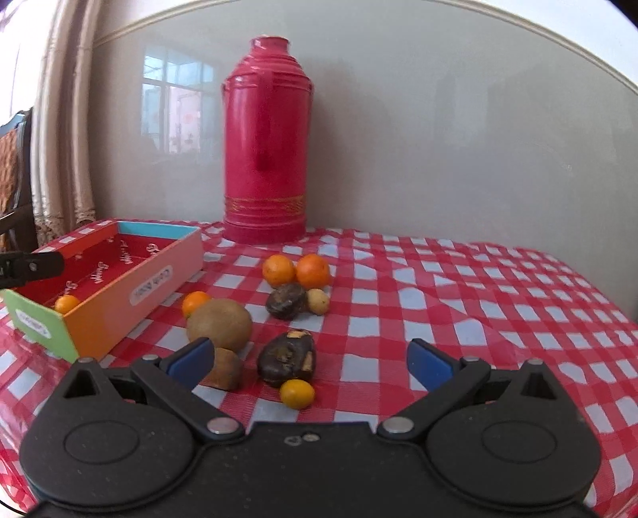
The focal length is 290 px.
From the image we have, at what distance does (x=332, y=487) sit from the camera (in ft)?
0.132

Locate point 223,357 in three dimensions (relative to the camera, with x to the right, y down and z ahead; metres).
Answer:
(-0.057, 0.057, 0.181)

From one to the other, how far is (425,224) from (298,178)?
0.256m

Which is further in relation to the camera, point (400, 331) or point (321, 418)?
point (400, 331)

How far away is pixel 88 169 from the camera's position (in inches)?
21.65

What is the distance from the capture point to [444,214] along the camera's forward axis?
1.686ft

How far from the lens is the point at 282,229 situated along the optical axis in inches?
17.50

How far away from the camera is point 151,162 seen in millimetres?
566

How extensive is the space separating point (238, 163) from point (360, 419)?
37.0cm

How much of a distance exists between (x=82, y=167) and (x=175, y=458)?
0.774 metres

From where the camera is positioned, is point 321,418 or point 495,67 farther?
point 495,67

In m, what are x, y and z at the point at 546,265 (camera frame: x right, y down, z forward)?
(0.430, -0.006, 0.419)

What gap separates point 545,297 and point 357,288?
0.883 feet

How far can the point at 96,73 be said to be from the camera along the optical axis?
1.603ft

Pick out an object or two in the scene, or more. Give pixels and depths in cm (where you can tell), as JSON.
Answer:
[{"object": "small yellow fruit", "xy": [297, 393], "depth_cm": 17.0}, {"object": "orange", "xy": [194, 301]}, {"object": "dark fruit", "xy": [288, 357], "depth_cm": 19.0}, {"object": "checked table", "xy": [479, 319]}, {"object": "box", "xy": [132, 287], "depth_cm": 22.7}, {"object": "brown round fruit", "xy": [219, 325], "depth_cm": 20.1}]

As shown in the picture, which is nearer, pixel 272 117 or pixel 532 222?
pixel 272 117

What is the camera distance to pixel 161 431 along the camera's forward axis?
50 mm

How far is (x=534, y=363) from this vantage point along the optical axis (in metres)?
0.074
